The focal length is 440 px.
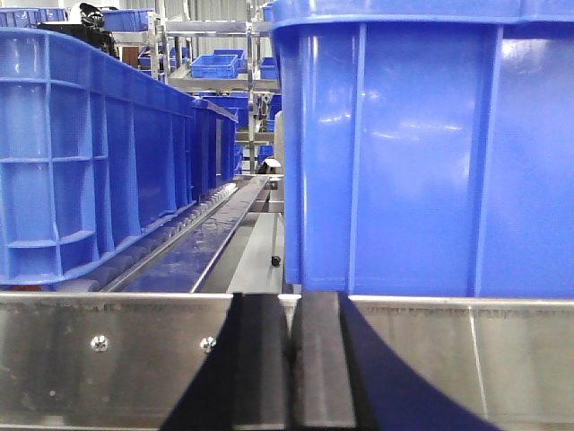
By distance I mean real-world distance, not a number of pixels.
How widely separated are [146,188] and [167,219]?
0.063 metres

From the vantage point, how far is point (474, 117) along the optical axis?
228 mm

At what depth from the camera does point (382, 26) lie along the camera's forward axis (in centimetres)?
22.1

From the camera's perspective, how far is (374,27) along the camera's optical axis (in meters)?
0.221

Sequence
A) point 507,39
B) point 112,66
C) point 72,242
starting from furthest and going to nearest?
point 112,66 > point 72,242 > point 507,39

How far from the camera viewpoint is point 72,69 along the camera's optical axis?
29.9 centimetres

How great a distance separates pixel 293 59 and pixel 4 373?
0.229 meters

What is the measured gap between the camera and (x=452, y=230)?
23.8 cm

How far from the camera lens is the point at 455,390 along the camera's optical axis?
0.762ft

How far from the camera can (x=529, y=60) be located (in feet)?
0.721

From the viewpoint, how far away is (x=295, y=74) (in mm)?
242

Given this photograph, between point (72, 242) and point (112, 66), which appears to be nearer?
point (72, 242)

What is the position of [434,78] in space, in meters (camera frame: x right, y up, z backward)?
(0.078, 0.063, -0.226)

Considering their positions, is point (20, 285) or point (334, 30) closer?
point (334, 30)

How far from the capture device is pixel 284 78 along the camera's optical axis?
24.7 centimetres

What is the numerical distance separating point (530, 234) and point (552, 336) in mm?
52

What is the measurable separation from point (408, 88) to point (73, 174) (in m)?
0.231

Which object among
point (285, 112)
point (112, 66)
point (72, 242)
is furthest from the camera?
point (112, 66)

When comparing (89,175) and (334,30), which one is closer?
(334,30)

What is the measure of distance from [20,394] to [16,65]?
7.57 inches

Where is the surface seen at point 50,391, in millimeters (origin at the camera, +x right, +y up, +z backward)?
(-125, -102, -235)

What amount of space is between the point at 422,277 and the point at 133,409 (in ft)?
0.564

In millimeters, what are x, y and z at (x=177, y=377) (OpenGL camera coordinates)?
(-57, -94, -234)
